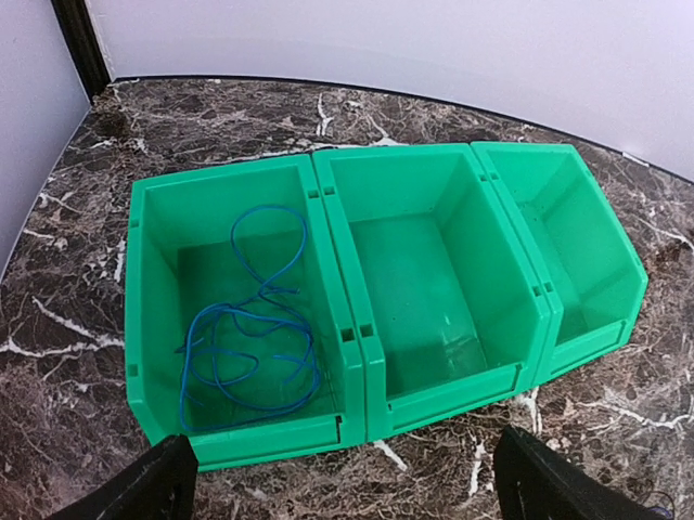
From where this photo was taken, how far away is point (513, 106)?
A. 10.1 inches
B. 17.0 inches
B
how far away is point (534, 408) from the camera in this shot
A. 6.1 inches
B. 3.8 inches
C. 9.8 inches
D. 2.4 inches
C
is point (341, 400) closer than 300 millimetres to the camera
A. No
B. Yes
B
